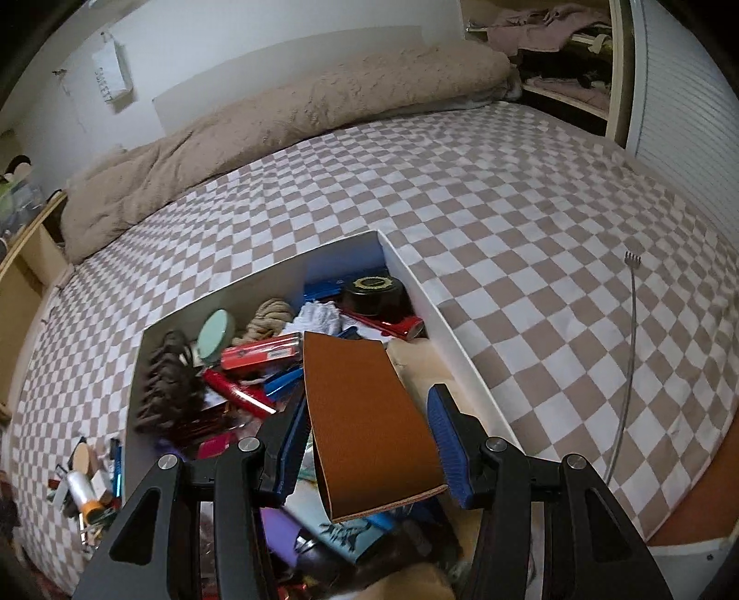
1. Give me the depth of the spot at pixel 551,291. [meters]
About 0.292 metres.
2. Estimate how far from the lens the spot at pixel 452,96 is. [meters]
About 0.712 metres.
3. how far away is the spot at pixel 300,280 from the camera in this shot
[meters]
About 0.254 metres.
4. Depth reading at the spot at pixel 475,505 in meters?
About 0.059 metres.
